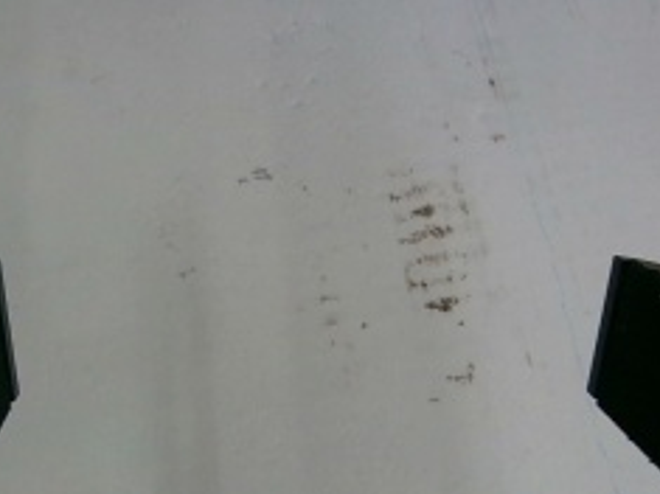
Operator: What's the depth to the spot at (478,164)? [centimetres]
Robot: 32.0 centimetres
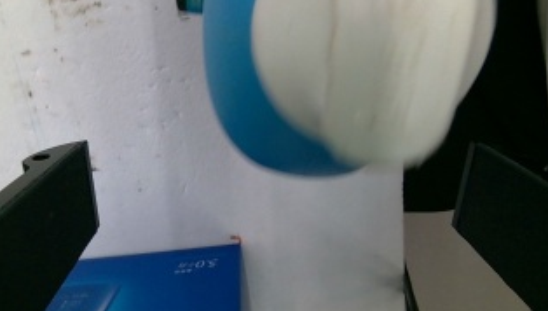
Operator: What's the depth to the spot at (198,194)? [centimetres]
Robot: 31.6 centimetres
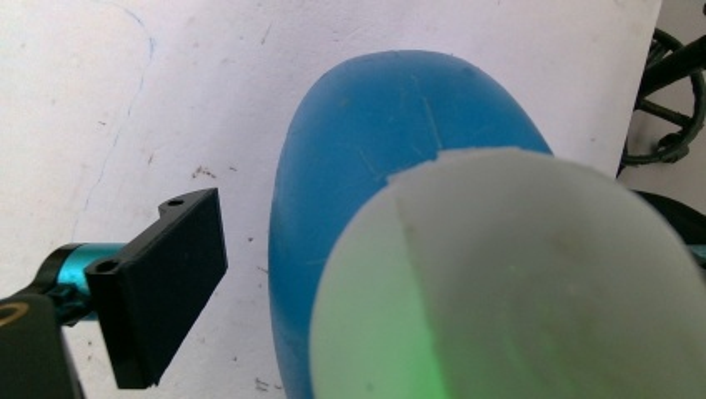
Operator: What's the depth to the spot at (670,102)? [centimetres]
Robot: 83.8 centimetres
